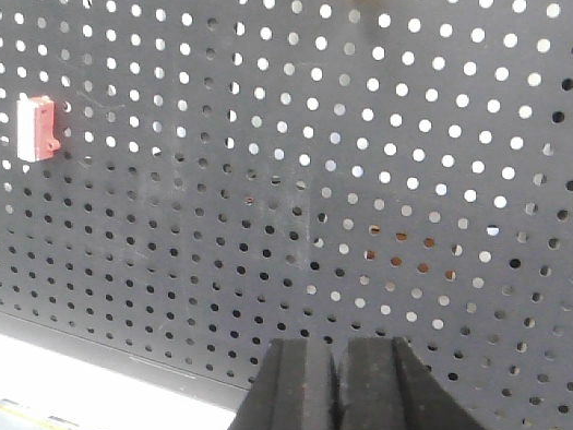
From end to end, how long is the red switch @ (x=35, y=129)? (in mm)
about 40 millimeters

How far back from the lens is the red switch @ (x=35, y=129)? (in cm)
about 34.3 centimeters

